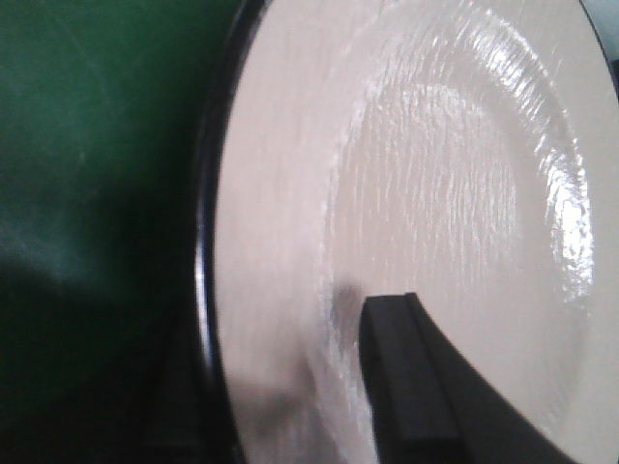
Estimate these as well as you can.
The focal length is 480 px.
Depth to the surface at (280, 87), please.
0.110m.
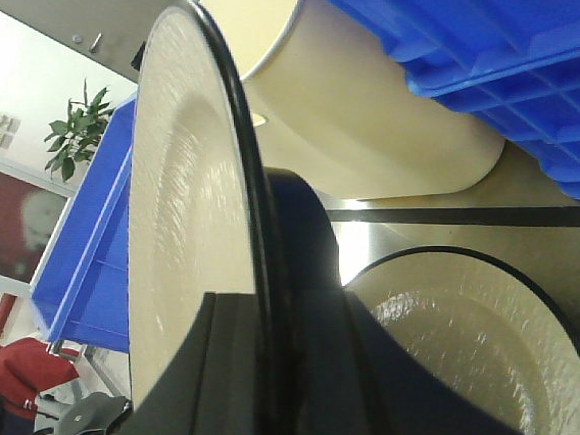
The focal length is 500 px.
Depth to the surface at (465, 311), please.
0.346m.
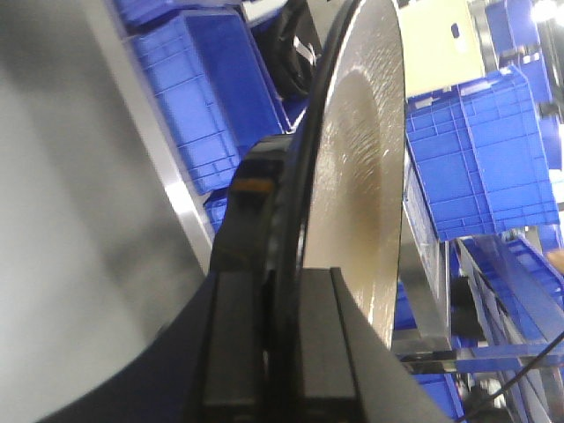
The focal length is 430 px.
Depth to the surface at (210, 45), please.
1.067m.
